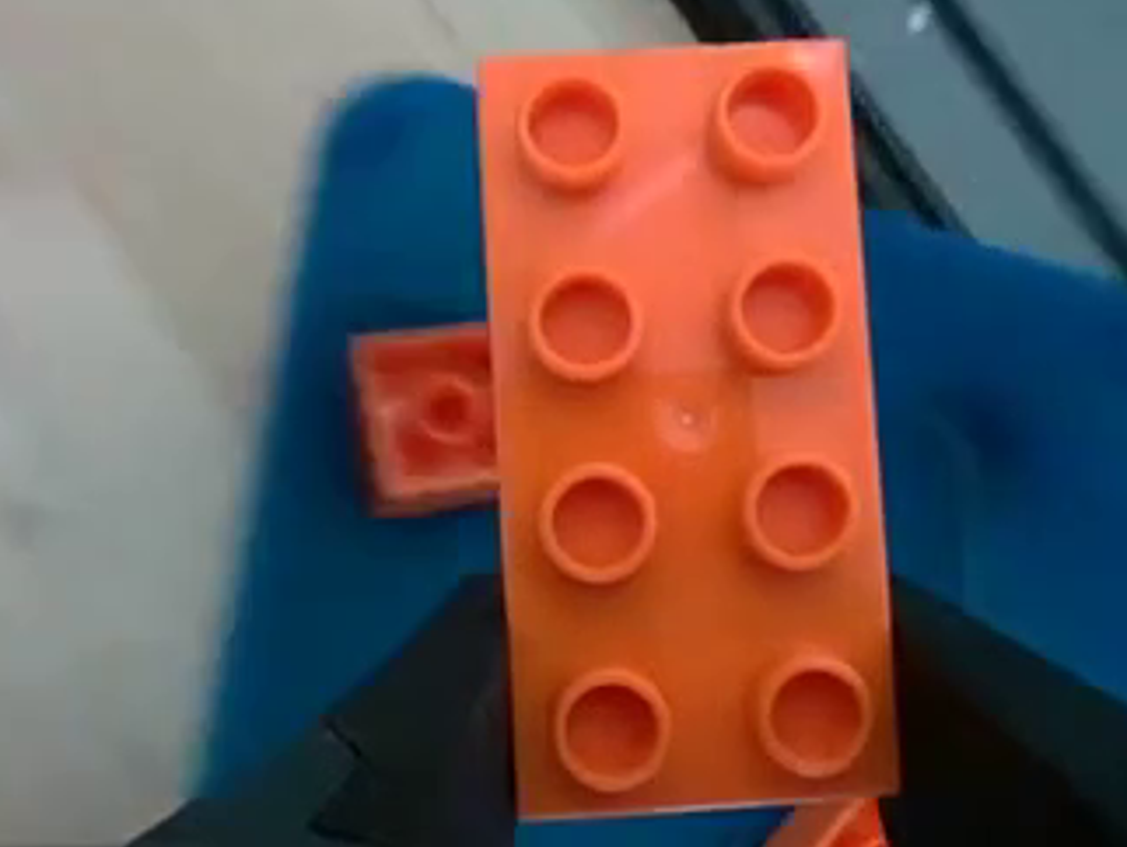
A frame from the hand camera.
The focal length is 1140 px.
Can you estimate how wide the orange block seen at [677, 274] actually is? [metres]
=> ~0.031 meters
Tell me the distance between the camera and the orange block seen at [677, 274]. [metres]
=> ~0.093 meters
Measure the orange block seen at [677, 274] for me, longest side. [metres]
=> ~0.062 meters
